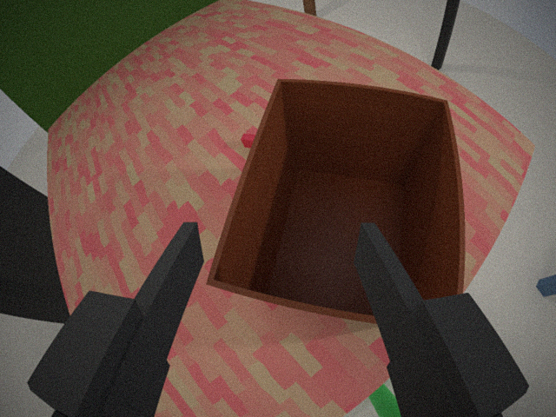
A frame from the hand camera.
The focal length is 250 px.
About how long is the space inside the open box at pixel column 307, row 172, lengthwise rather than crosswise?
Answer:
17 cm.
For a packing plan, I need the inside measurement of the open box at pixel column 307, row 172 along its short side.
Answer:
14 cm.
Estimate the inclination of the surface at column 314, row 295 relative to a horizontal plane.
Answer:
0°.
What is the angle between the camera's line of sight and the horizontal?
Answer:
65°.
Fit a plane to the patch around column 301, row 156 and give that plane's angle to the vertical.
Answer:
0°.
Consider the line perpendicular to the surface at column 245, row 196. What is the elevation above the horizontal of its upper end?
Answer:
0°.
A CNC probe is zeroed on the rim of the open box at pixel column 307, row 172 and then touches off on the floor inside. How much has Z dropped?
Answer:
15 cm.
